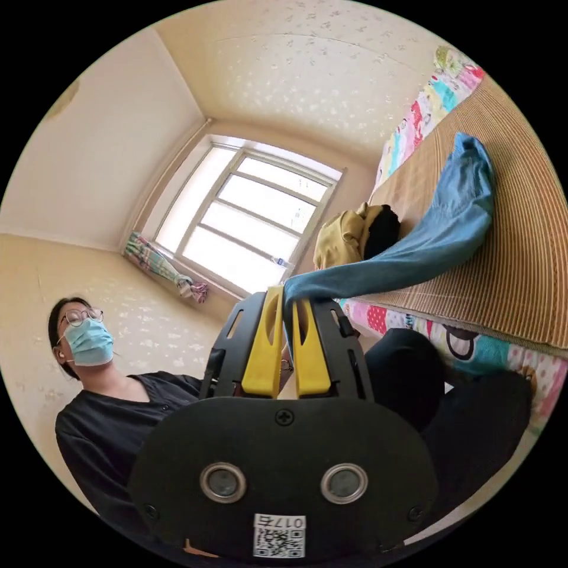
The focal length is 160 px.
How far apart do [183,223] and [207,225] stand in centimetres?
40.7

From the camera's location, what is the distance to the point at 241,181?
1745 mm

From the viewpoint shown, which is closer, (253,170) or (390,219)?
(390,219)

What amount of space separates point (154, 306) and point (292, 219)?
5.239ft

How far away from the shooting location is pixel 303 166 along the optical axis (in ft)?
5.369

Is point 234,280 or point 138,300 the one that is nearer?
point 138,300

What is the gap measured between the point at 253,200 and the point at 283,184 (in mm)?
405

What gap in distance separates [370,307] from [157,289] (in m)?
1.856

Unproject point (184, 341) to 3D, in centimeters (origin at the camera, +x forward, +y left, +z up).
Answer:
(99.7, 68.2, -35.9)

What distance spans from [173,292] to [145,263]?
55.2 centimetres

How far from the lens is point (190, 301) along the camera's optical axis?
156.0 centimetres

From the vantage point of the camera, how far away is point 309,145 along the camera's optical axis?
57.05 inches

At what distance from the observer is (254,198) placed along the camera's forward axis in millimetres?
1738

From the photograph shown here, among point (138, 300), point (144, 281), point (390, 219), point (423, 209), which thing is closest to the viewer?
point (423, 209)

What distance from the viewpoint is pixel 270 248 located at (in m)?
1.723

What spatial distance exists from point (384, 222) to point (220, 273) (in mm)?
1657

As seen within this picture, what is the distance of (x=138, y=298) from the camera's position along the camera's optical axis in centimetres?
106.4

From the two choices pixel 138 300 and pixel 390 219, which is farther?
pixel 138 300

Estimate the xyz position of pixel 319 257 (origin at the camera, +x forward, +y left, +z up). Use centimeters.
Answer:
(61.9, -14.0, 12.5)

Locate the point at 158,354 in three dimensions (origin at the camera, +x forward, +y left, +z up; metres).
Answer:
(0.736, 0.707, -0.366)

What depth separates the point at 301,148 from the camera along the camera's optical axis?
1.461 metres

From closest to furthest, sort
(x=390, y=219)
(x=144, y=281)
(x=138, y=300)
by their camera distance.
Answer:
(x=390, y=219), (x=138, y=300), (x=144, y=281)

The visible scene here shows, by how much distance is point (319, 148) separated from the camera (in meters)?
1.440
